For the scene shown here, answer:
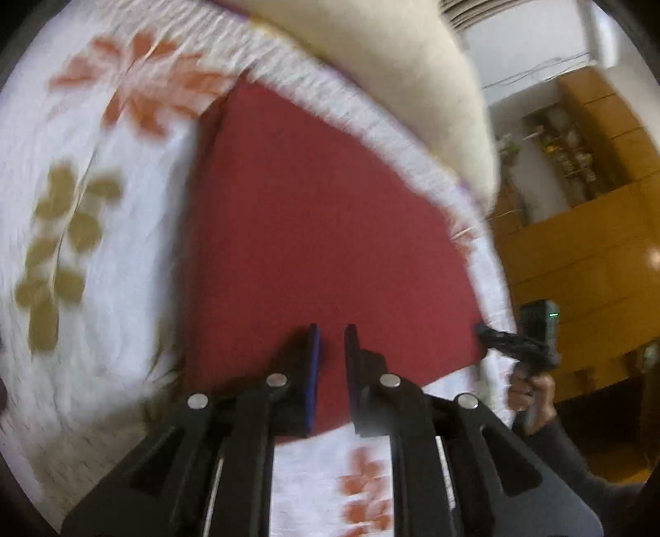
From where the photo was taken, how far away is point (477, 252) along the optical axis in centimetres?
62.5

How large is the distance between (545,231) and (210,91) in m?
2.137

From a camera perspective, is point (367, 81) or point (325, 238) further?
point (367, 81)

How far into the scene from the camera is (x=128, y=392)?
78 millimetres

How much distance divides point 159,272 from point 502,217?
219.6 cm

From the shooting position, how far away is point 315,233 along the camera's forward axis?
0.661ft

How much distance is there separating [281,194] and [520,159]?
9.680ft

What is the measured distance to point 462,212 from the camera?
0.689 m

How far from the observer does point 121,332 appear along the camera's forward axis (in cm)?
8.7

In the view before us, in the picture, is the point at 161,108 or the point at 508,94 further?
the point at 508,94

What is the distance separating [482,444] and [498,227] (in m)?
2.141

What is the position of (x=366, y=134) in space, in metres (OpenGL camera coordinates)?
(0.060, 0.232, -0.381)

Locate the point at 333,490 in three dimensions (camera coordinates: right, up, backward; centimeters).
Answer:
(0.2, -14.7, -12.4)

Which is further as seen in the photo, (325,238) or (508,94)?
(508,94)

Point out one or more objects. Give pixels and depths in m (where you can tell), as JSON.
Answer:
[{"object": "wooden cupboard", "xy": [578, 248]}, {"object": "dark red cloth", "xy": [322, 207], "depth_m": 0.218}, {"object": "big cream pillow", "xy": [392, 62], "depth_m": 0.345}, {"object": "white quilt", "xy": [103, 289]}]

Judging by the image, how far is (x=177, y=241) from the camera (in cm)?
12.9

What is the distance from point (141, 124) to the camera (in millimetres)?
118

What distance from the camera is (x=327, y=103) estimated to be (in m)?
0.324
